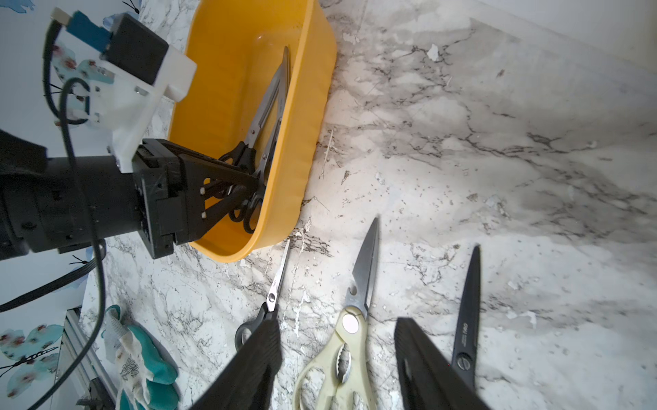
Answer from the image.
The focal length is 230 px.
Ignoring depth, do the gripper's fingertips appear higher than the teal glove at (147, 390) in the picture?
yep

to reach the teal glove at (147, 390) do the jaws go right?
nope

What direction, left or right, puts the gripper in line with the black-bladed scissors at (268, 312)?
left

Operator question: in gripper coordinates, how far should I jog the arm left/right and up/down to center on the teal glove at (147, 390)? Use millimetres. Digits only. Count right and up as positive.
-255, -272

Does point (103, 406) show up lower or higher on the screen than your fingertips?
lower

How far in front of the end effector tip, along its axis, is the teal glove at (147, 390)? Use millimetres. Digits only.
112

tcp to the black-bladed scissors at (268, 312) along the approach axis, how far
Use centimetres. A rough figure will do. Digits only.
11

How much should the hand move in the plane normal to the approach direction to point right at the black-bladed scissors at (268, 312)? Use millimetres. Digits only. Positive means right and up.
-69, -125

